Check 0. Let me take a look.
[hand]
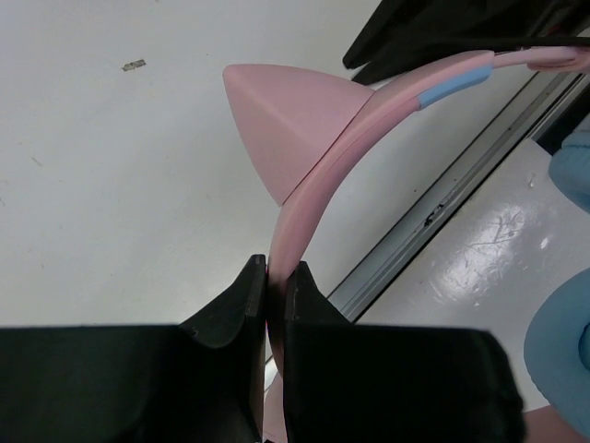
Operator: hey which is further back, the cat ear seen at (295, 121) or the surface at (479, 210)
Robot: the surface at (479, 210)
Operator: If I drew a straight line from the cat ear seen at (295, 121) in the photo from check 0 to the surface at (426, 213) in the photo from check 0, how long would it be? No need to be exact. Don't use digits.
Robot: thirty-five centimetres
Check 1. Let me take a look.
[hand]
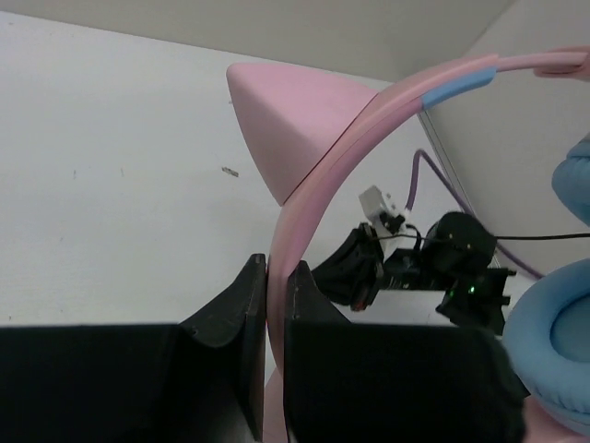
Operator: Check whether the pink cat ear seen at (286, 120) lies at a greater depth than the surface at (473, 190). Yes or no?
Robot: no
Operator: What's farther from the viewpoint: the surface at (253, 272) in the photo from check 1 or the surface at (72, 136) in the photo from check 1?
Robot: the surface at (72, 136) in the photo from check 1
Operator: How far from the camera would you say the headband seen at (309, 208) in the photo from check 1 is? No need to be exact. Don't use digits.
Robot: twelve centimetres
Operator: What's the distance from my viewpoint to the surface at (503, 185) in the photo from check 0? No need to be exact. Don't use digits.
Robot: forty-three centimetres
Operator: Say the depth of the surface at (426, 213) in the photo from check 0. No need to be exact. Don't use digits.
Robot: forty-three centimetres
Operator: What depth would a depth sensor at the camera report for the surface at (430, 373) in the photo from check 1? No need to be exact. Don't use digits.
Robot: three centimetres
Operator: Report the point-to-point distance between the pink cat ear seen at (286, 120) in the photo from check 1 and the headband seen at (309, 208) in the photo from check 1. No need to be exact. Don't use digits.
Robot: three centimetres
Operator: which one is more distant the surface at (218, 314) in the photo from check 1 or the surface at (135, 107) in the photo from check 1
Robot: the surface at (135, 107) in the photo from check 1
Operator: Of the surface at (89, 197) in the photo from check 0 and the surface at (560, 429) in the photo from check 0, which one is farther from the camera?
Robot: the surface at (89, 197) in the photo from check 0
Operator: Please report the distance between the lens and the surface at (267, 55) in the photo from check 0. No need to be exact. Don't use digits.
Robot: forty-seven centimetres
